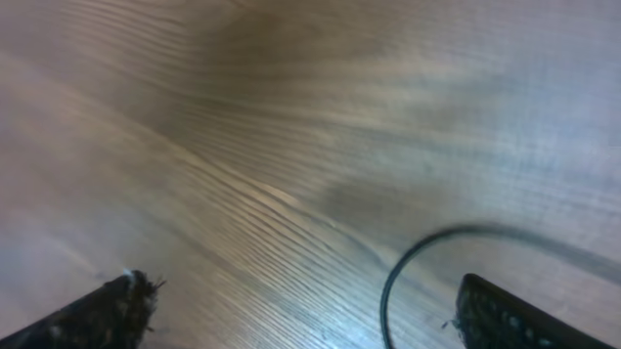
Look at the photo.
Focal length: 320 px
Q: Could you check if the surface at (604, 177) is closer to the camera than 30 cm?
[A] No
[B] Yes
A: [B] Yes
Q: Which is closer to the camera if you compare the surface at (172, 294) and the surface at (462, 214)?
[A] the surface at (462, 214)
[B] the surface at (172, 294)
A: [A] the surface at (462, 214)
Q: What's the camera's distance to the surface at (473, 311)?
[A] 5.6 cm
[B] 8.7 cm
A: [B] 8.7 cm
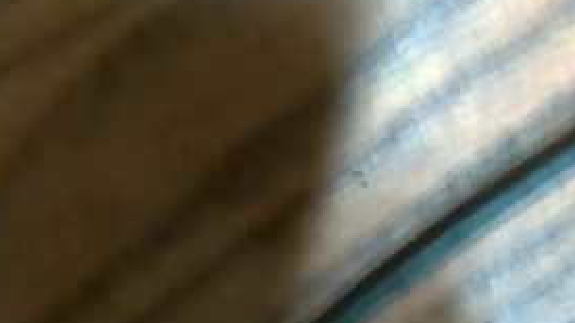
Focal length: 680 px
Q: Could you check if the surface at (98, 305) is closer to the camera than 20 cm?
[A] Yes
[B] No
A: [A] Yes
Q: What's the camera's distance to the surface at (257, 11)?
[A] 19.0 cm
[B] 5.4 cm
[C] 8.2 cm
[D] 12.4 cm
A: [C] 8.2 cm
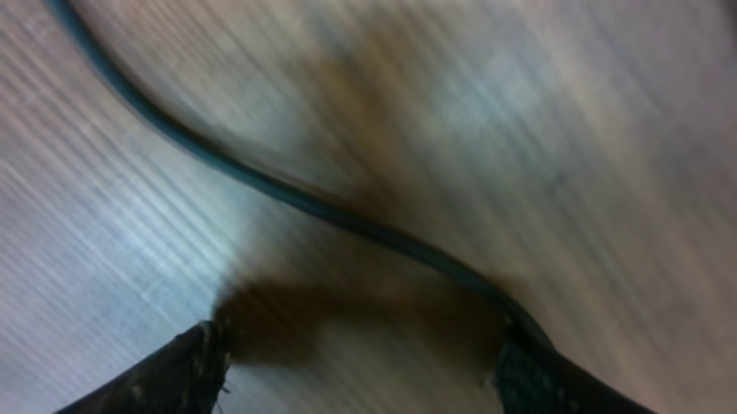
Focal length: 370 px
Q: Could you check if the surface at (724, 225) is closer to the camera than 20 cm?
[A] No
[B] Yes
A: [B] Yes
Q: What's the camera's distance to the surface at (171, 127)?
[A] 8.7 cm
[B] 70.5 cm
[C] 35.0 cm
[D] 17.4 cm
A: [A] 8.7 cm
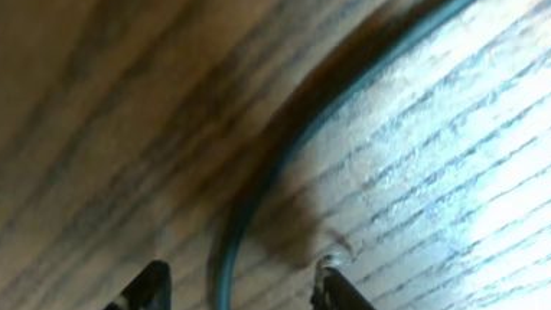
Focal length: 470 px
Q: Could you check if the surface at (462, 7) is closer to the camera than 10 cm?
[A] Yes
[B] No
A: [A] Yes
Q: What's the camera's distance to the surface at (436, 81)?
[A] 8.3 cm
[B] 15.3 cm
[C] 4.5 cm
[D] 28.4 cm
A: [A] 8.3 cm
